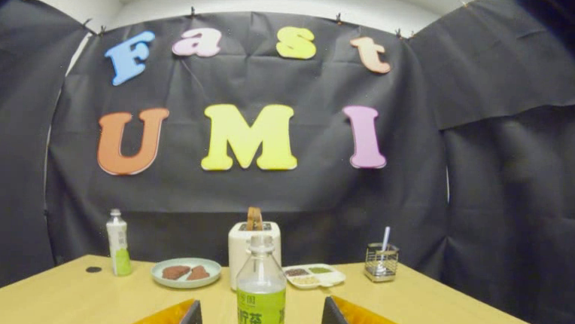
**Question:** The plate at column 187, row 273: more than 0.2 m from the lens or not? Write 1 for yes and 0 for no.
**Answer:** 1

**Question:** Find the distance between the small bottle at column 118, row 243 and the camera. Answer in metres.
**Answer:** approx. 0.511 m

**Question:** Let me know the depth of the white toaster at column 241, row 242. Answer in metres.
**Answer:** approx. 0.519 m

**Question:** Depth of the divided tray at column 314, row 274 from the viewer in metres?
**Answer:** approx. 0.595 m

**Question:** Does point column 80, row 209 lie farther from the camera than point column 174, row 270? Write 1 for yes and 0 for no.
**Answer:** 1

**Question:** Nearer to camera: point column 138, row 162, or point column 276, row 105?
**Answer:** point column 138, row 162

